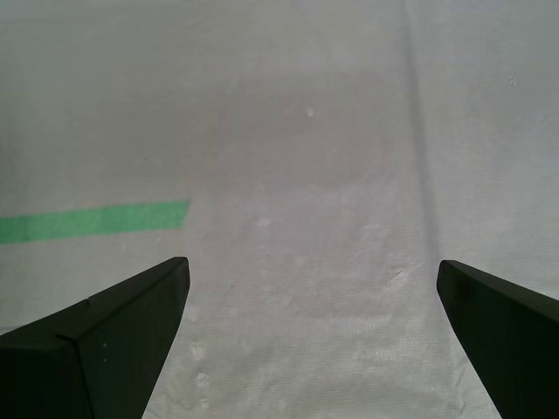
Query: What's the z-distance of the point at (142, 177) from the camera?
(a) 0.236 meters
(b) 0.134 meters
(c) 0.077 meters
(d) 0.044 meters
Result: (a) 0.236 meters
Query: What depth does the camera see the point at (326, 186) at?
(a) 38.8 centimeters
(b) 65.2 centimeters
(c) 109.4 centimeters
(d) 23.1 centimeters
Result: (d) 23.1 centimeters
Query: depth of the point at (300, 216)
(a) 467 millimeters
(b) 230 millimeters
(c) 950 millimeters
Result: (b) 230 millimeters
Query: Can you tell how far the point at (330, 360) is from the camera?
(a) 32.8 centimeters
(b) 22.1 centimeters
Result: (b) 22.1 centimeters
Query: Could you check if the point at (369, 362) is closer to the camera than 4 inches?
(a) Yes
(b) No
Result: (b) No
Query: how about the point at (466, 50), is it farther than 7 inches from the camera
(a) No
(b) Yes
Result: (b) Yes
